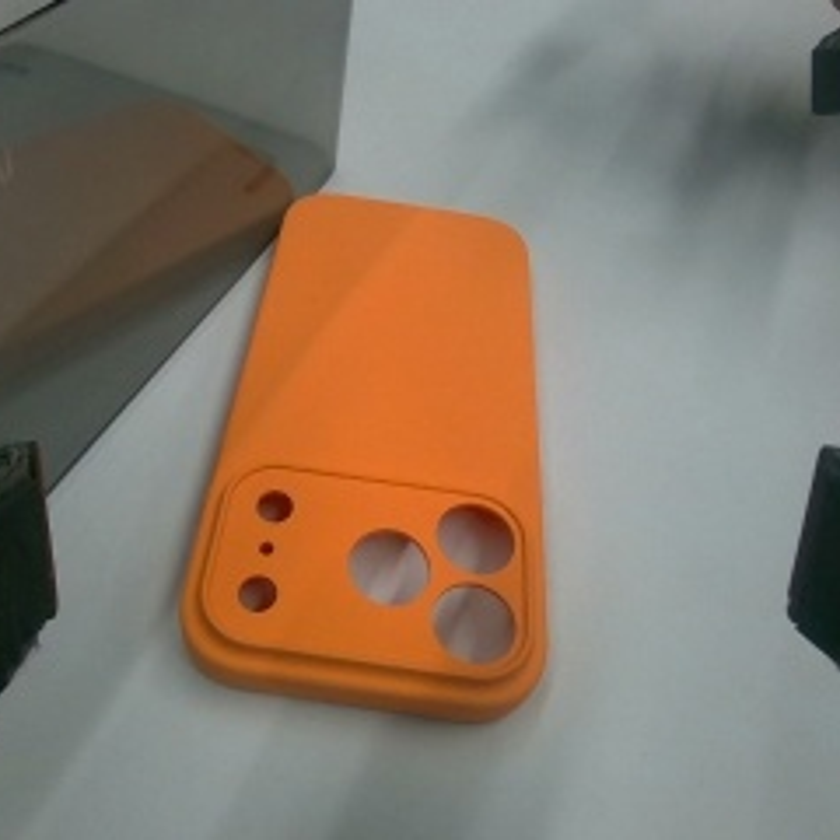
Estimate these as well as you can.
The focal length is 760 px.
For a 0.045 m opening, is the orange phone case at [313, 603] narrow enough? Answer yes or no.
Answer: No
